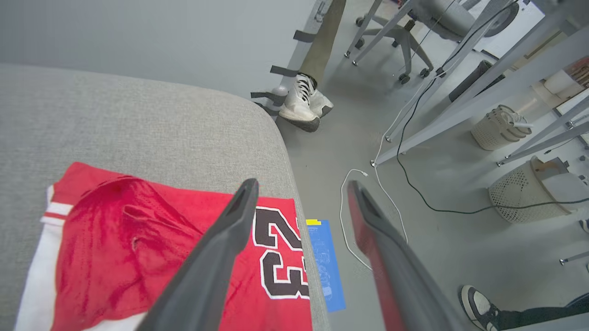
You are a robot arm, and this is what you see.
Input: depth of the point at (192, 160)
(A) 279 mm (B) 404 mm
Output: (A) 279 mm
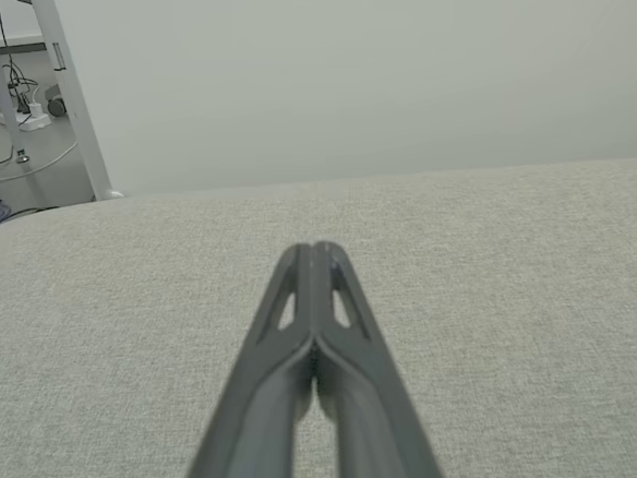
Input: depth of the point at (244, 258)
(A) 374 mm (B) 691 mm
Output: (A) 374 mm
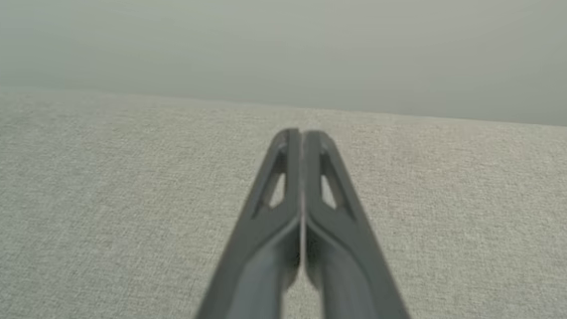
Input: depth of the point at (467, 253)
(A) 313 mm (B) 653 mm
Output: (A) 313 mm
